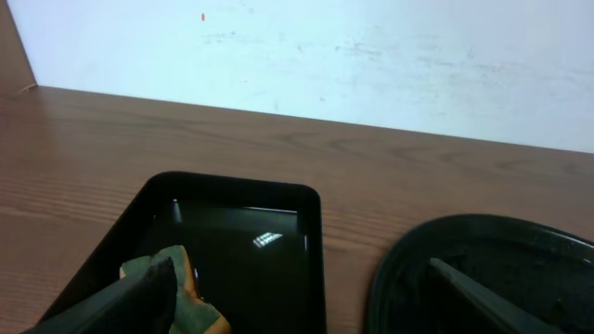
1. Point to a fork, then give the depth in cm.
I'd need a view that shows the fork, and this one doesn't.
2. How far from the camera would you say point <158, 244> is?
29.9 cm
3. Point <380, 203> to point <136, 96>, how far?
51.4 cm
